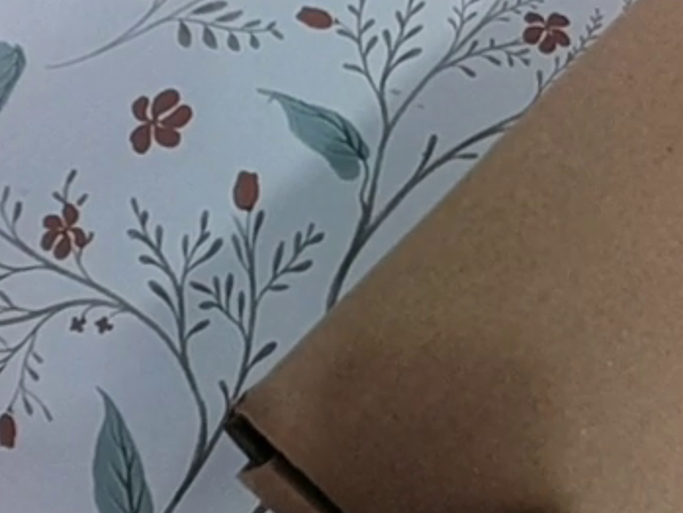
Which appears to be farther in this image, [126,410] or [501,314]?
[126,410]

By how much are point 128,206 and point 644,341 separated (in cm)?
11.8

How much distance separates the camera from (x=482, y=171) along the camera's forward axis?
0.346ft

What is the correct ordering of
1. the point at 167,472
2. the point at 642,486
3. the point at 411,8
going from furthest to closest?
the point at 411,8 > the point at 167,472 > the point at 642,486

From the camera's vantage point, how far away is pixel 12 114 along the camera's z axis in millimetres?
160

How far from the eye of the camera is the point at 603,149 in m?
0.105

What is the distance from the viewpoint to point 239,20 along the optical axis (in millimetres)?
166

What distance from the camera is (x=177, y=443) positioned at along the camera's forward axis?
0.480ft

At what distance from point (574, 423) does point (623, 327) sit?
17mm

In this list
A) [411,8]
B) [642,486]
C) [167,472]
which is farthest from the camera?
[411,8]

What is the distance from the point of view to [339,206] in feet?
0.515

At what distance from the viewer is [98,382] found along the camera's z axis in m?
0.148

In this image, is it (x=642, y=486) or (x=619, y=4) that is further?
(x=619, y=4)

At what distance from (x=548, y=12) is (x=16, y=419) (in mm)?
174

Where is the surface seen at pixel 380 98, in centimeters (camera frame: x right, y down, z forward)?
(0.9, -3.9, 16.2)

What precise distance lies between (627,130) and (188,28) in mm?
114

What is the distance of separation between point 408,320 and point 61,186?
0.332 ft

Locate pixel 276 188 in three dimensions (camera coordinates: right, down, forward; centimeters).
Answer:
(-1.5, -1.6, 15.8)

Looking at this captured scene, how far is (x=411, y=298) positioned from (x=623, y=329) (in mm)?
35

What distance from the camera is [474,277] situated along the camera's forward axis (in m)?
0.102

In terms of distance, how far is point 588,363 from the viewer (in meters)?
0.099

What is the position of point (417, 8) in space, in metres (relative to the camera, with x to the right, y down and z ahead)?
(0.019, -0.066, 0.168)

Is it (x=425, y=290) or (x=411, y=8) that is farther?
(x=411, y=8)
